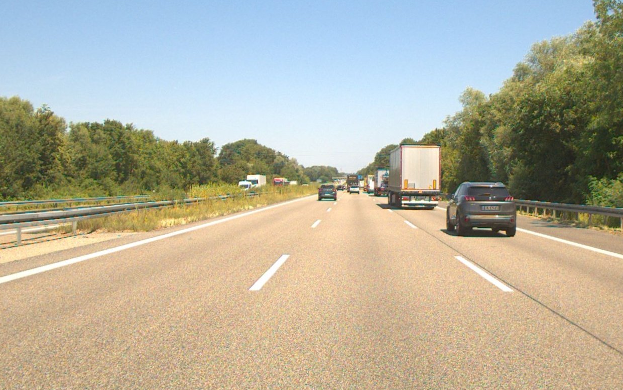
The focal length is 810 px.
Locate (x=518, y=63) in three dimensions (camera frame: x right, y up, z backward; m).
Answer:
(19.60, 11.91, -75.38)

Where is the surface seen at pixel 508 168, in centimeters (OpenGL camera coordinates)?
(1499, 195, -6096)

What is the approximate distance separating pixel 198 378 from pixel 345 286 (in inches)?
235

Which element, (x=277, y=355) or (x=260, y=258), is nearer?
(x=277, y=355)

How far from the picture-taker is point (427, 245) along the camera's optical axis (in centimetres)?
2040

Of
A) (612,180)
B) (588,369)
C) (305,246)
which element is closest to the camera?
(588,369)

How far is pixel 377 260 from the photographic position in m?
16.4

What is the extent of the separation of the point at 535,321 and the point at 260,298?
3740 millimetres

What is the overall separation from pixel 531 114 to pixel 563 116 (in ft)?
9.14

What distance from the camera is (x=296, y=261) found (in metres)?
16.2

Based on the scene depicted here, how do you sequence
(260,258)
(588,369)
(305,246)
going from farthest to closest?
(305,246)
(260,258)
(588,369)

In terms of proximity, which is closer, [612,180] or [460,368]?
[460,368]

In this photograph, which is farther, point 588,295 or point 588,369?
point 588,295

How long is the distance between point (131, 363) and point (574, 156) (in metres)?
48.3

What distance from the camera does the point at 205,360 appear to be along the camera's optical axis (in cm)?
710

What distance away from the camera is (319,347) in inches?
298

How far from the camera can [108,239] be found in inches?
864

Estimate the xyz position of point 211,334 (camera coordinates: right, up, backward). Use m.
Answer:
(-1.01, -1.35, -8.34)

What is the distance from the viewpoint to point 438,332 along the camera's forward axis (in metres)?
8.37

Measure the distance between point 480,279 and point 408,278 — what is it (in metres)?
1.17

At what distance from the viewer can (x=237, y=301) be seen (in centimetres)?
1069

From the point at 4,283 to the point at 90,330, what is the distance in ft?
15.0

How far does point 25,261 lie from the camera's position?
1603cm
